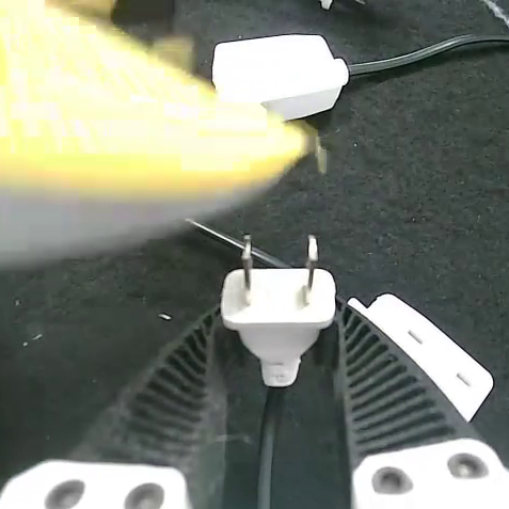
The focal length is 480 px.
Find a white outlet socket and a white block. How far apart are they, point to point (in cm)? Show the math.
White outlet socket: pixel (277, 73), depth ~ 19.3 cm
White block: pixel (425, 353), depth ~ 17.0 cm
Gap across the image ~ 11.9 cm
Depth gap = 19.3 - 17.0 = 2.3 cm
Straight-line distance = sqrt(gap across the image**2 + depth gap**2) = sqrt(11.9**2 + 2.3**2) = 12.1 cm
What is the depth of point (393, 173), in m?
0.213
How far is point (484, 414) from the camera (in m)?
0.187
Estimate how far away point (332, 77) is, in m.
0.200
